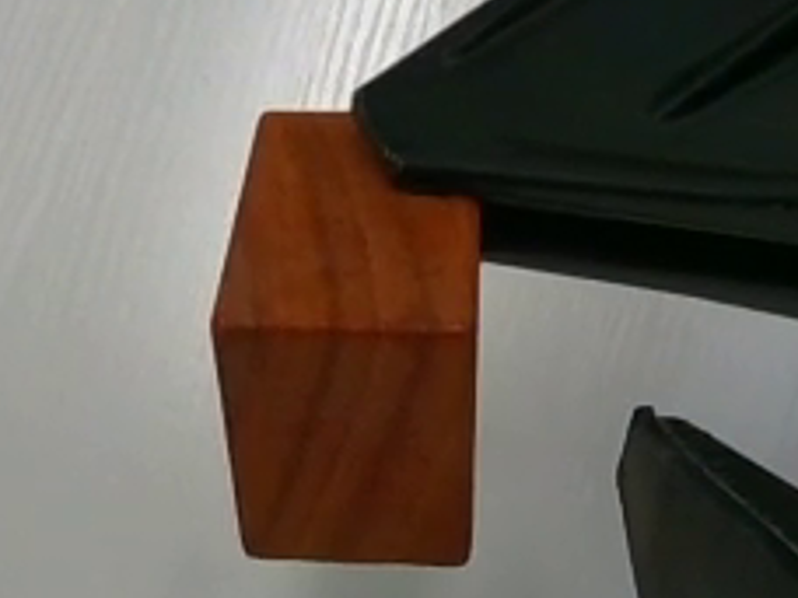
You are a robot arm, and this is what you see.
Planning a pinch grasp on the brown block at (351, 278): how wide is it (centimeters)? Approximately 2.9 centimeters.
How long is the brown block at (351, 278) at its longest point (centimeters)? I'd say 5.5 centimeters.
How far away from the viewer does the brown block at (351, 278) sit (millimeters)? Depth: 155 millimeters.
